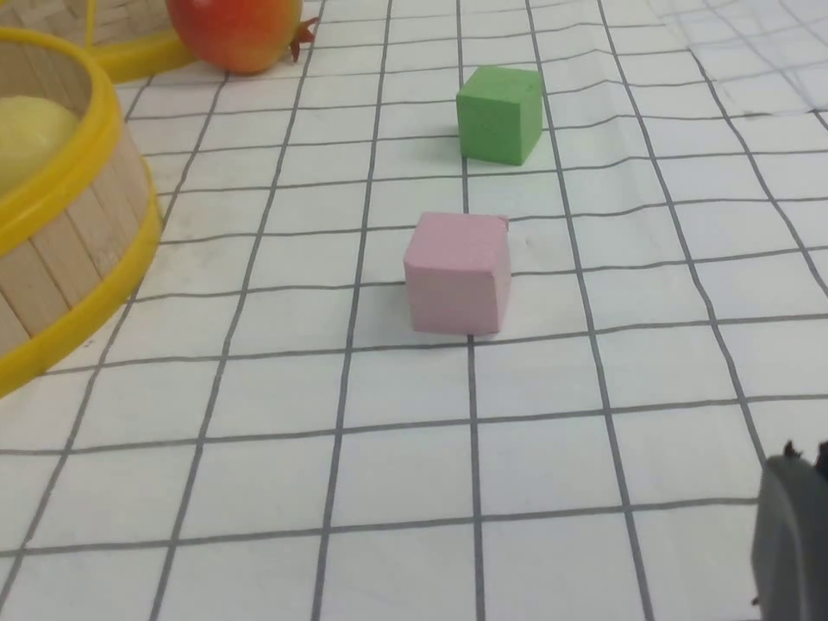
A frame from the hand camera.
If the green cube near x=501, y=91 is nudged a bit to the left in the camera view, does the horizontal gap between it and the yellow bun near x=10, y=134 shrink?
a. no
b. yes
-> b. yes
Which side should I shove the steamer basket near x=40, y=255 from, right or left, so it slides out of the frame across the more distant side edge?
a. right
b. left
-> b. left
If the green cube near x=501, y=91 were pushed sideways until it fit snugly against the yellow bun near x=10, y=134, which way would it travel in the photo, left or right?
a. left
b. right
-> a. left
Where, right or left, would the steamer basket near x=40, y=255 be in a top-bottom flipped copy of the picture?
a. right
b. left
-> b. left
